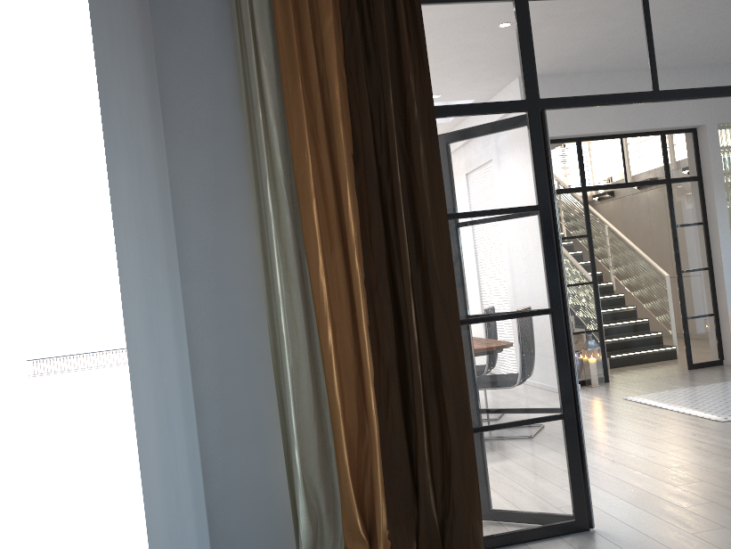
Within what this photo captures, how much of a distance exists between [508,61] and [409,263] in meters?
1.24

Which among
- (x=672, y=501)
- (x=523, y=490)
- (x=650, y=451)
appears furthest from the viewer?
(x=650, y=451)

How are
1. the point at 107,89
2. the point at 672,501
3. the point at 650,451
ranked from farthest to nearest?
the point at 650,451
the point at 672,501
the point at 107,89

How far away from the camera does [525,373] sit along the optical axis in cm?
383

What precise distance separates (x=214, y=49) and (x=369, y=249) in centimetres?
109

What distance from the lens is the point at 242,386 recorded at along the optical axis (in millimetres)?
3394

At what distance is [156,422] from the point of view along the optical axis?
1.87 m

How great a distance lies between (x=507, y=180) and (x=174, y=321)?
1.86 metres

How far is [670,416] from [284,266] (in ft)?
13.9

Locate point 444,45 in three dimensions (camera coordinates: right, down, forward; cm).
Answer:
(39, -111, 383)

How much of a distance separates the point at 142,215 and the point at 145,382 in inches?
20.8

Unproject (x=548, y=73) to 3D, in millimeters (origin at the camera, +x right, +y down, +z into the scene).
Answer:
(911, -1002, 3913)

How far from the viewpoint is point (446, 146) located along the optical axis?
381 centimetres

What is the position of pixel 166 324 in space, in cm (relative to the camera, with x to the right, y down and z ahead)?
(-61, 16, 246)

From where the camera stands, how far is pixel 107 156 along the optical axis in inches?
61.4

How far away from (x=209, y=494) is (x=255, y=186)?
4.31 feet

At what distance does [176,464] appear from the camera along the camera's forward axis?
2249 mm

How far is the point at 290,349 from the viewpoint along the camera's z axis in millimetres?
3365

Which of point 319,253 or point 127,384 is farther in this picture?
point 127,384

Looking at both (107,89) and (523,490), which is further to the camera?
(523,490)

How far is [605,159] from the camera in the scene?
28.3ft

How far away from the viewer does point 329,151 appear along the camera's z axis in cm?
342

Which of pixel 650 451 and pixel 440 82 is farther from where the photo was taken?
pixel 650 451
